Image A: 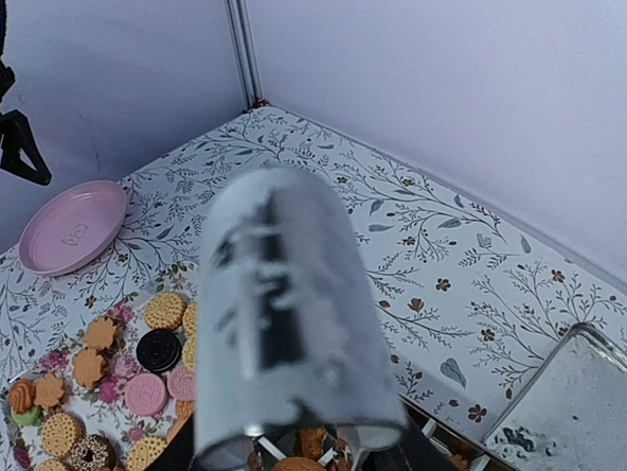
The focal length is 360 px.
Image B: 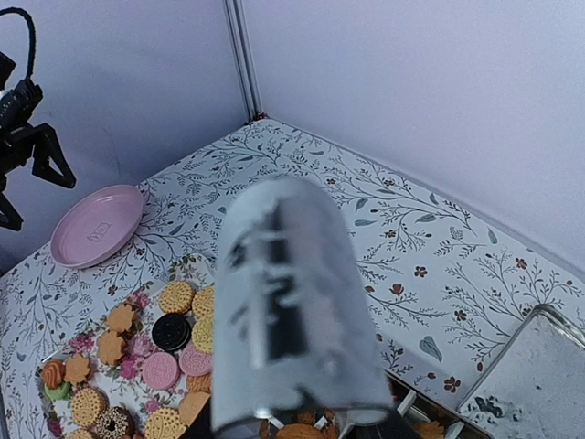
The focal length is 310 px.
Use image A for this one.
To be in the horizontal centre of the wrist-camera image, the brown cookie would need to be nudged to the right.
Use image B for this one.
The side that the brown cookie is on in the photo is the left.
